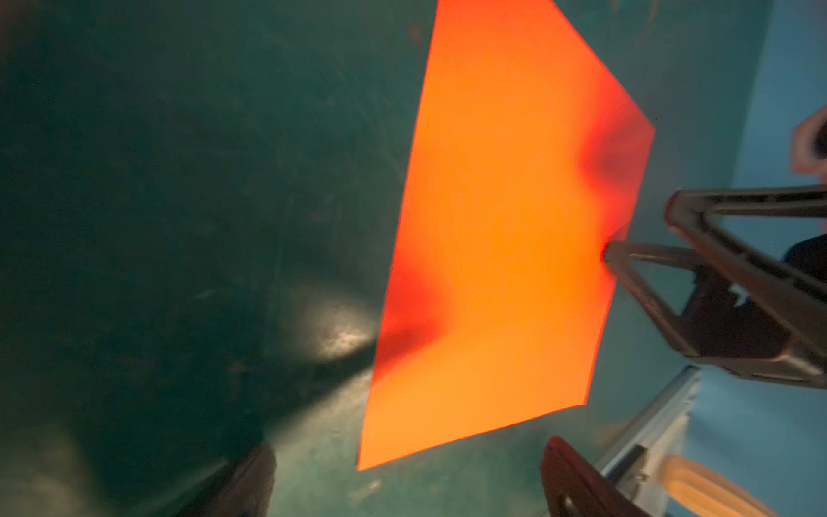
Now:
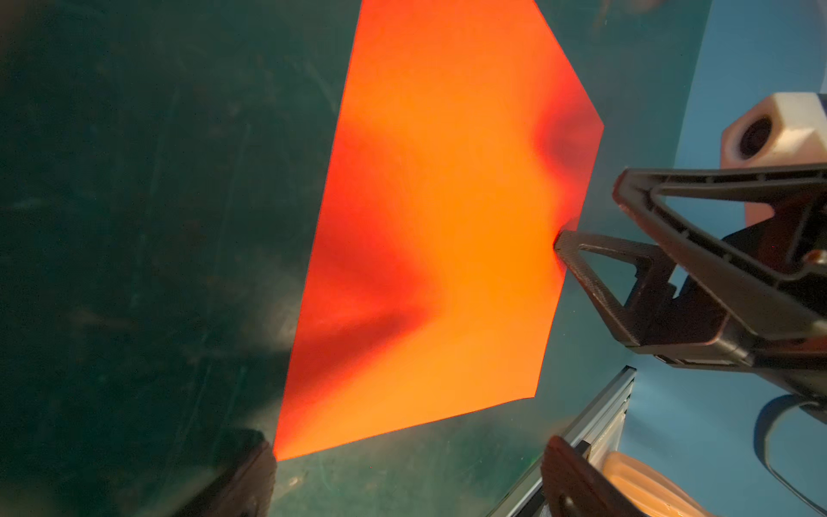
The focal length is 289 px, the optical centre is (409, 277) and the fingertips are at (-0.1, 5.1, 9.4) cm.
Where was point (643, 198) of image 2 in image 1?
[697, 220]
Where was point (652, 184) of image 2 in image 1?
[707, 205]
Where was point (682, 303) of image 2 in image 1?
[745, 314]
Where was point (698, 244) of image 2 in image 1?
[758, 266]
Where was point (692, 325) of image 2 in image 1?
[756, 340]
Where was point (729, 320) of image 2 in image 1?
[796, 341]
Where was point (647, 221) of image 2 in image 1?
[701, 243]
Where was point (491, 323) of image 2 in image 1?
[539, 339]
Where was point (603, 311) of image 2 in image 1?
[658, 320]
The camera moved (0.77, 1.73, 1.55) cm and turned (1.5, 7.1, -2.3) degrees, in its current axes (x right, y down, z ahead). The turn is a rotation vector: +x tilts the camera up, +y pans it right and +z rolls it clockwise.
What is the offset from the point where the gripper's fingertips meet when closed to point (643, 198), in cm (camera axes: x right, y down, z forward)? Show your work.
Same point in image 1: (697, 220)
Lens distortion: small
With the camera's turn undone = (697, 220) rotated by (-1.5, -7.1, 2.3) degrees = (634, 243)
Shift in y = 243 − 198 = 45 px
Pixels from centre = 243 − 277 = -34 px
Depth = (focal length × move down − pixels from centre × move ahead) ÷ shift = (289 × 1.73 − (-34) × 1.55) ÷ 45 = (499.97 − (-52.7)) ÷ 45 = 552.67 ÷ 45 = 12.3 cm
Right of the camera ≈ 10.0 cm
Down from the camera ≈ -3.2 cm
Offset = (right, down, depth) − fingertips = (10.0, -3.2, 12.3) − (-0.1, 5.1, 9.4) = (10.1, -8.3, 2.9) cm
Between the fingers? no
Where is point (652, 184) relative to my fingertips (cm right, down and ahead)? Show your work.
Same point in image 1: (707, 205)
Lens distortion: small
With the camera's turn undone = (707, 205) rotated by (-1.5, -7.1, 2.3) degrees = (642, 230)
Shift in y = 230 − 184 = 46 px
Pixels from centre = 230 − 277 = -47 px
Depth = (focal length × move down − pixels from centre × move ahead) ÷ shift = (289 × 1.73 − (-47) × 1.55) ÷ 46 = (499.97 − (-72.85)) ÷ 46 = 572.82 ÷ 46 = 12.5 cm
Right of the camera ≈ 10.5 cm
Down from the camera ≈ -3.8 cm
Offset = (right, down, depth) − fingertips = (10.5, -3.8, 12.5) − (-0.1, 5.1, 9.4) = (10.6, -8.9, 3.1) cm
Between the fingers? no
